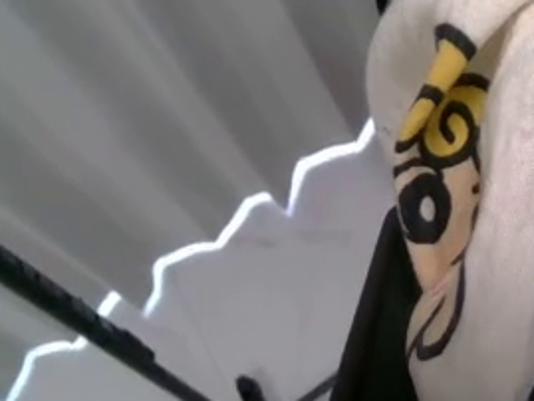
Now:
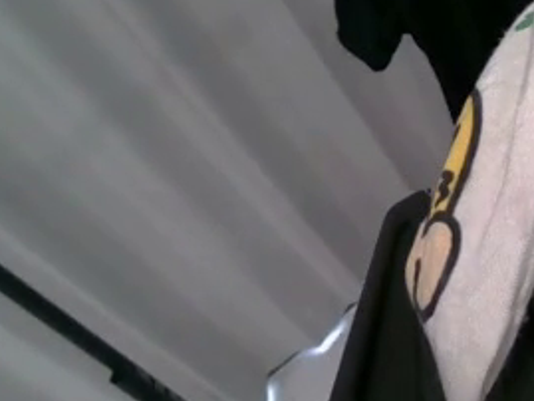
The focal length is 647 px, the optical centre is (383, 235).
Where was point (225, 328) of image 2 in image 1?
[104, 210]
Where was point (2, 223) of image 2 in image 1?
out of view
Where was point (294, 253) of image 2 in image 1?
[184, 135]
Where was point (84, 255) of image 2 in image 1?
out of view
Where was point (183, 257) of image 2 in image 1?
[57, 130]
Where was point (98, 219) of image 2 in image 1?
out of view
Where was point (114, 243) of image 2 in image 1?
out of view
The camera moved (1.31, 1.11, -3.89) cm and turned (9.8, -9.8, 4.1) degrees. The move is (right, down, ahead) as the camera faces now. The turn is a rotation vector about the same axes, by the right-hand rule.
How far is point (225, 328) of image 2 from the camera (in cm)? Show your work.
In image 1: (104, 210)
Lens distortion: small
Without the rotation = (104, 210) rotated by (-9.8, 9.8, -4.1) degrees = (228, 335)
Shift in y = 335 - 328 = 7 px, too small to triangulate
Depth by eye ≈ 152.6 cm
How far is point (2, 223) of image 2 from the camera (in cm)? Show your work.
In image 1: out of view, so can't triangulate
Depth by eye ≈ 115.6 cm
